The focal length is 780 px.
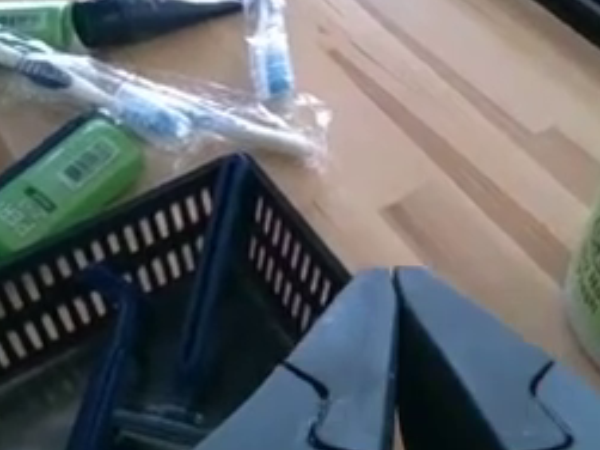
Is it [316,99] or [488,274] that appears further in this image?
[316,99]

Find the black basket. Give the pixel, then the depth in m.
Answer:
(3,338), 0.302 m

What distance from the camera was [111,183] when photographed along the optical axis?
357mm

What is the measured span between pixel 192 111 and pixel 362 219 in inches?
3.94

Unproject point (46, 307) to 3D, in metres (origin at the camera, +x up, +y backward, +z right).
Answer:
(-0.031, -0.306, -0.098)

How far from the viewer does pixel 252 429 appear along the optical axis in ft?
0.209

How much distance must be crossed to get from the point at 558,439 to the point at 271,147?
329mm

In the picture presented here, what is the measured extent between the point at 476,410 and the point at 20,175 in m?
0.319

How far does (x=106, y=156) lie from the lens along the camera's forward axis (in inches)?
14.14

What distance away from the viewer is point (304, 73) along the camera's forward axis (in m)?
0.430

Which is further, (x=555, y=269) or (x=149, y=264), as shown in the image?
(x=555, y=269)

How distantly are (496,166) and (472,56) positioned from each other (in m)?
0.087

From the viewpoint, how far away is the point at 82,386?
1.027 ft

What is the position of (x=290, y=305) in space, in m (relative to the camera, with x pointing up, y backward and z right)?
(-0.032, -0.318, -0.003)

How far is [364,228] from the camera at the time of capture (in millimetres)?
362

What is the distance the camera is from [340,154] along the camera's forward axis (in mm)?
391

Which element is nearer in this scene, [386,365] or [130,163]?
[386,365]

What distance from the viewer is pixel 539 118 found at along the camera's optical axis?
406 millimetres
